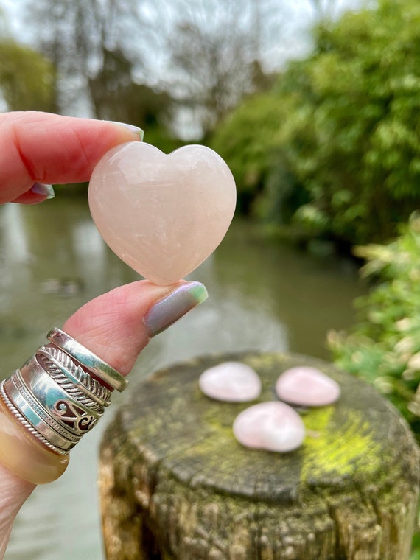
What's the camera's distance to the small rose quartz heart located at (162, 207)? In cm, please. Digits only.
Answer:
16.7
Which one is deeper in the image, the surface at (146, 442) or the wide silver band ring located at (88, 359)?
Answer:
surface at (146, 442)
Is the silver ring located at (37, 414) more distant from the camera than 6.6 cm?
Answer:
yes
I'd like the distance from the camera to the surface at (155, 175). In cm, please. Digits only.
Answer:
16.7
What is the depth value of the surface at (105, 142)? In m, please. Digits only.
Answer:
0.173
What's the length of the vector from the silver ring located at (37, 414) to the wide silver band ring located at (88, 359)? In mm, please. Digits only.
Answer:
17
